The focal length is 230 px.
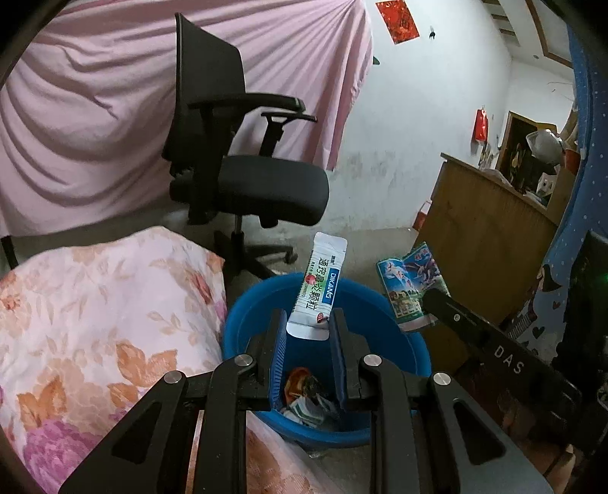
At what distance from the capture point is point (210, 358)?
0.565 feet

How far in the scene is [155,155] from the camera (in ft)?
2.29

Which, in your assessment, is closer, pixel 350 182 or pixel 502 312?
pixel 502 312

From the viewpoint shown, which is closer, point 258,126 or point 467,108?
point 258,126

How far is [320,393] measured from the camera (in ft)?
1.38

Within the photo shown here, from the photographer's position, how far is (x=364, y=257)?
1.39m

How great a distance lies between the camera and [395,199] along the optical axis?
5.515 feet

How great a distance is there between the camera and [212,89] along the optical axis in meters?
0.49

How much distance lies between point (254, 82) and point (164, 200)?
62.2cm

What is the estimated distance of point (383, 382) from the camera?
0.210ft

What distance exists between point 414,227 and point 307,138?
4.861 feet

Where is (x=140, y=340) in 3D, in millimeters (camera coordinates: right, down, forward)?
(-134, 68, 145)

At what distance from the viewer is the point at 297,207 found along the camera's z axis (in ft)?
1.63

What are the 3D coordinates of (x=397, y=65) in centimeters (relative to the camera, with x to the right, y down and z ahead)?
(57.2, -118.3, 99.7)

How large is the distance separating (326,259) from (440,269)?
61.9 cm

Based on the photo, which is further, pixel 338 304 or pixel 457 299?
pixel 457 299

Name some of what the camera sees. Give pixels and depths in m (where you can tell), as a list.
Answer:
- pink cloth [95, 125]
- blue bucket [380, 300]
- black office chair [269, 184]: 0.540 m
- white sachet [318, 292]: 0.130 m
- floral quilt [99, 315]
- wooden cabinet [483, 228]: 0.493 m

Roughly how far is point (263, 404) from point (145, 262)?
0.22m
